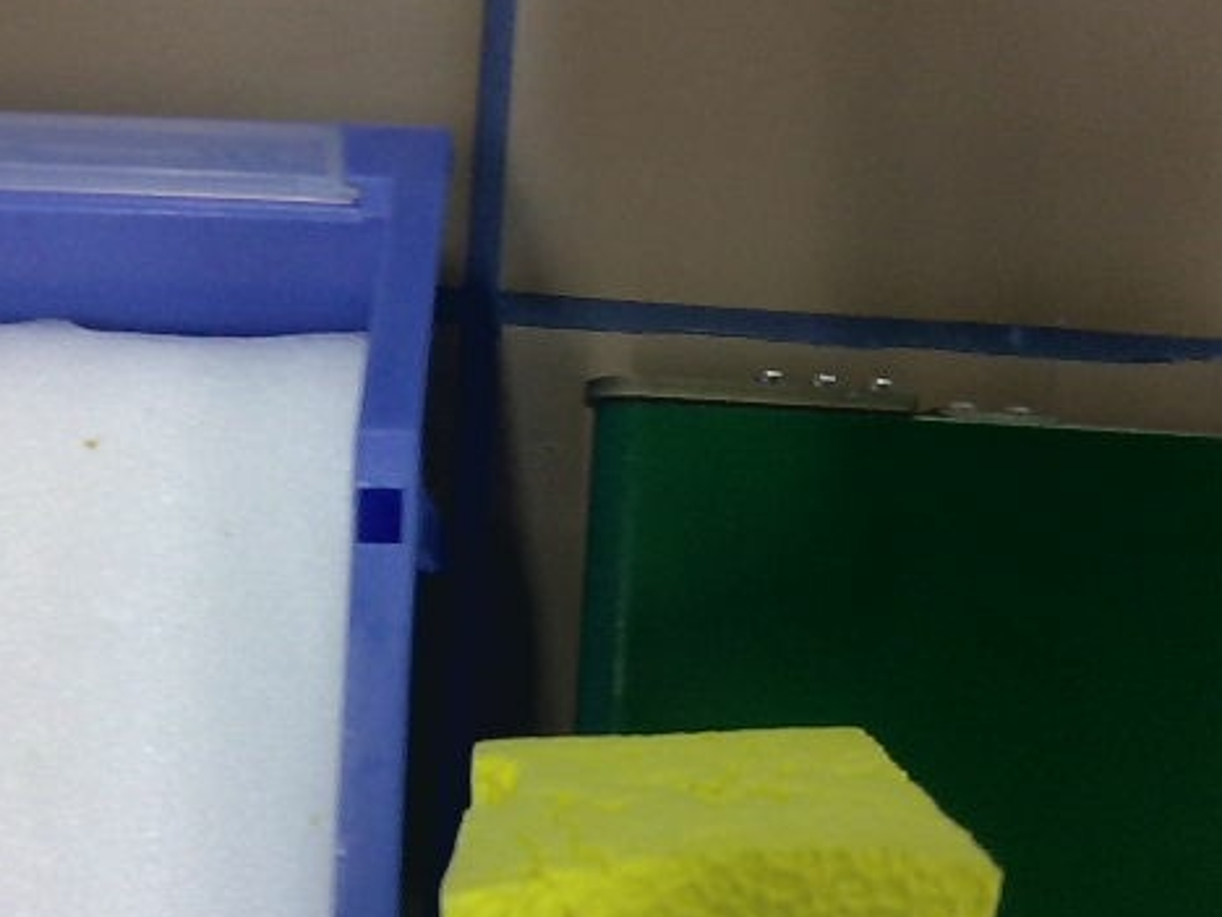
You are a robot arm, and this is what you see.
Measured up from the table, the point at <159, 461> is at 0.033 meters.
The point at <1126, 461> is 0.068 meters above the table.
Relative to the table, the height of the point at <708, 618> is 0.068 meters.
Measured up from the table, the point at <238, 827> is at 0.033 meters.
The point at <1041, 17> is 0.000 meters above the table.
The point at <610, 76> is 0.000 meters above the table.
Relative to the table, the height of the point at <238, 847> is 0.033 meters.
